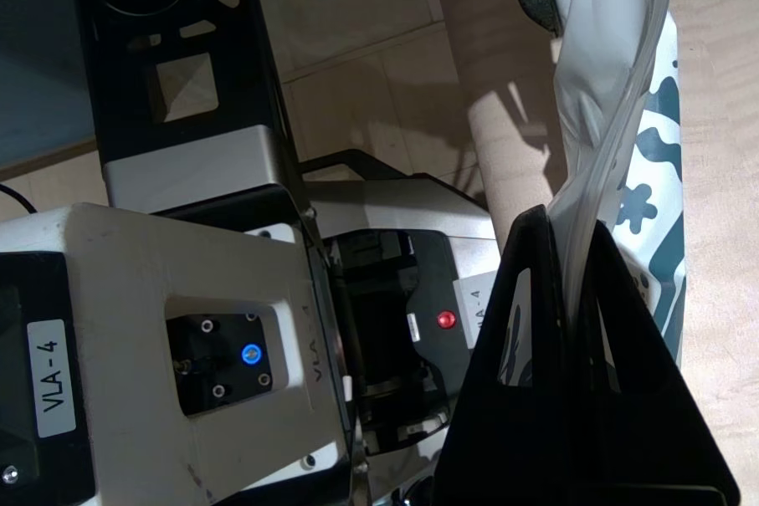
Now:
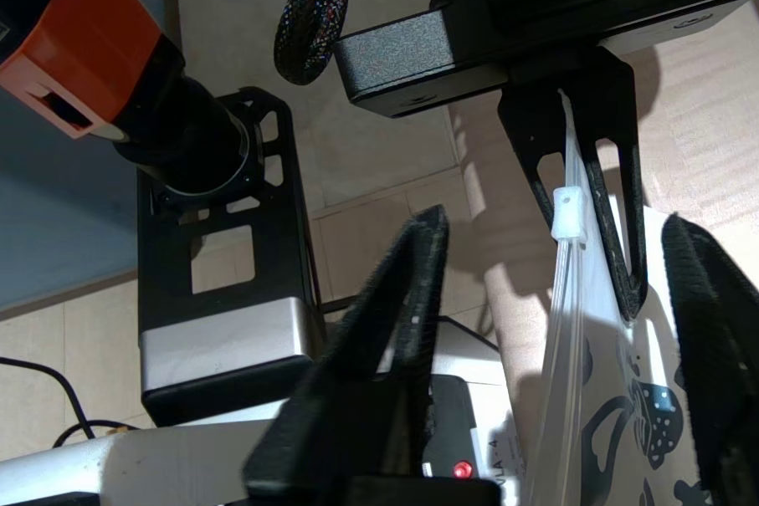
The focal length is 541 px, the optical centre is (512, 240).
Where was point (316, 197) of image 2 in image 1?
[284, 59]
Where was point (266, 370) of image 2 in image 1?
[241, 200]
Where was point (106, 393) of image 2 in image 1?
hidden
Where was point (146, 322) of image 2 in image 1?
[108, 154]
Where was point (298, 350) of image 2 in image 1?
[271, 180]
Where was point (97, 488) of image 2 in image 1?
[60, 247]
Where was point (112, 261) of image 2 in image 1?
[69, 127]
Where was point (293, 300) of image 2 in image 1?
[261, 129]
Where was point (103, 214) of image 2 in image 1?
[51, 72]
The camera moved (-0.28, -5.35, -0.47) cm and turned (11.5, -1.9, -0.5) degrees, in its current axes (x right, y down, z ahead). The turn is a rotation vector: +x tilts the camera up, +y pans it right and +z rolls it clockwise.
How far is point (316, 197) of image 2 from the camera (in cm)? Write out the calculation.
Match in image 1: (284, 59)
Lens distortion: small
Corrected for the turn = (284, 59) rotated by (-11.5, 1.9, 0.5) degrees = (315, 173)
Shift in y = 173 - 197 = -24 px
Pixels from centre = 173 - 240 = -67 px
Depth = (focal length · move down - pixels from centre · move ahead) / shift = (541 · (-5.35) - (-67) · (-0.47)) / (-24) = (-2894.35 - 31.49) / (-24) = -2925.84 / (-24) = 121.9 cm
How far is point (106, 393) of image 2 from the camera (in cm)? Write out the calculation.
Match in image 1: hidden, so can't triangulate
Depth by eye ≈ 109.4 cm
